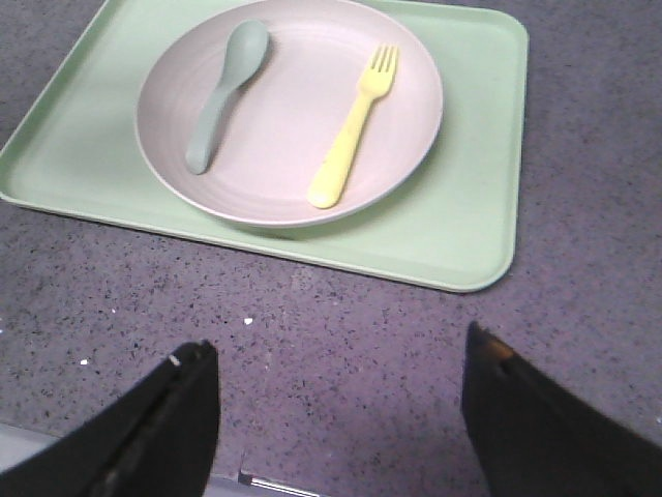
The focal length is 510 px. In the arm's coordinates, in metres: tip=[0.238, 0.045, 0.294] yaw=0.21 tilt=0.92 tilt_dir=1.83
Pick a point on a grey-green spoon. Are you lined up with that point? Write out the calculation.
Grey-green spoon: pixel (246, 47)
Spot straight below the gripper: (366, 481)
Offset right in the image ≈ -0.083 m
Offset up in the image ≈ 0.330 m
Image right, in the arm's axes = (cos(yaw), sin(yaw)) = (cos(0.21), sin(0.21)) = (0.978, 0.208)
Image up, in the arm's axes = (-sin(yaw), cos(yaw)) = (-0.208, 0.978)
Move = offset right × image right + offset up × image up = -0.083 × (0.978, 0.208) + 0.330 × (-0.208, 0.978) = (-0.150, 0.305) m
Goal = tip + move = (0.238, 0.045) + (-0.150, 0.305) = (0.088, 0.350) m
Distance to move = √((-0.150)² + 0.305²) = 0.340 m
Lined up (within 0.02 m)? 0.340 ≥ 0.02, so no
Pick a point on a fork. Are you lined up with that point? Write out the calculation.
Fork: pixel (325, 191)
Spot straight below the gripper: (366, 481)
Offset right in the image ≈ -0.018 m
Offset up in the image ≈ 0.179 m
Image right, in the arm's axes = (cos(yaw), sin(yaw)) = (cos(0.21), sin(0.21)) = (0.978, 0.208)
Image up, in the arm's axes = (-sin(yaw), cos(yaw)) = (-0.208, 0.978)
Move = offset right × image right + offset up × image up = -0.018 × (0.978, 0.208) + 0.179 × (-0.208, 0.978) = (-0.055, 0.171) m
Goal = tip + move = (0.238, 0.045) + (-0.055, 0.171) = (0.183, 0.216) m
Distance to move = √((-0.055)² + 0.171²) = 0.180 m
Lined up (within 0.02 m)? 0.180 ≥ 0.02, so no
